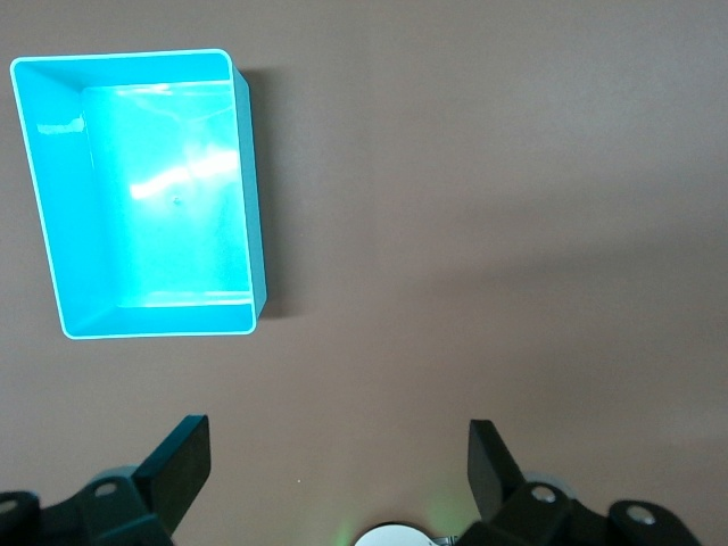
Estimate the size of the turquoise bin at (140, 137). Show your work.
Physical size ≈ 32.5 cm
Edge pixels: (127, 54), (151, 336)
Apparent size = √((151 − 127)² + (336 − 54)²) = 283 px
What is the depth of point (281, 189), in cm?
59.5
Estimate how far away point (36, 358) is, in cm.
65.1
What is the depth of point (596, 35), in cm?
55.0
